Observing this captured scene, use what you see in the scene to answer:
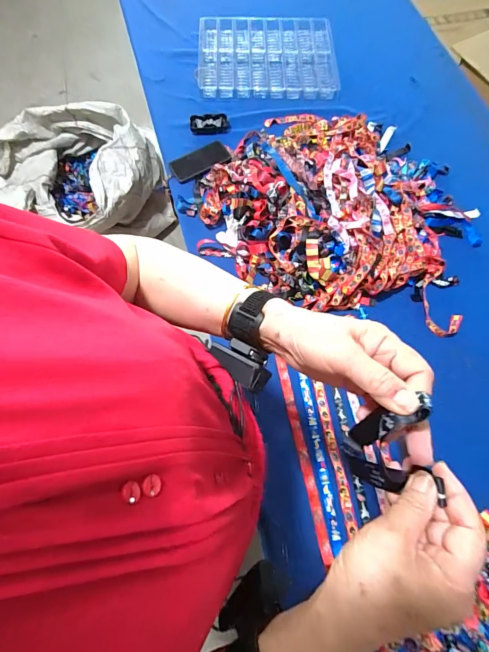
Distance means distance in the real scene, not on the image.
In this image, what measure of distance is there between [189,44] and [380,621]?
1.449 m

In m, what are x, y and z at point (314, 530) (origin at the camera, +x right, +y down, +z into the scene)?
(0.128, 0.377, 0.662)

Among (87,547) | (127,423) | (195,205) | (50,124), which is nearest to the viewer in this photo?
(87,547)

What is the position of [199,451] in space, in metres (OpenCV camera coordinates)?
(-0.033, 0.088, 0.248)

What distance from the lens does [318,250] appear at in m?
0.764

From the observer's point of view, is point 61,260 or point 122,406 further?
point 61,260

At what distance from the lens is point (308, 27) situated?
3.634 feet

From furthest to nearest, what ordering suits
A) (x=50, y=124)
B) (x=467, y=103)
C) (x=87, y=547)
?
(x=50, y=124)
(x=467, y=103)
(x=87, y=547)

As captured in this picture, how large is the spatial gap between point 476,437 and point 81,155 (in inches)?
71.32

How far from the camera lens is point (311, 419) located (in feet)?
2.415

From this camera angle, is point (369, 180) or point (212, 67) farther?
point (212, 67)

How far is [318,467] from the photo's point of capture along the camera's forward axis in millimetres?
712

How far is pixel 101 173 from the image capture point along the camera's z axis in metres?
1.236

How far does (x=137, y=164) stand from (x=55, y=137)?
47.7 cm

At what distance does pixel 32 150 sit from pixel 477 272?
1782 mm

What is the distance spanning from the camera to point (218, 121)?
958mm

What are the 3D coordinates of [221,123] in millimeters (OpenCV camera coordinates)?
(-71, -599, 960)

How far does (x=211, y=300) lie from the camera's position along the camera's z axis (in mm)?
361

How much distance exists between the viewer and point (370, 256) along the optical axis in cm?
77.7

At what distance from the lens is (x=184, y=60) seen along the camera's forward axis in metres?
1.033

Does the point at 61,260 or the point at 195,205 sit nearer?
the point at 61,260

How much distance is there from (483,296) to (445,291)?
89mm

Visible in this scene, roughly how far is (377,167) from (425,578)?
878 millimetres
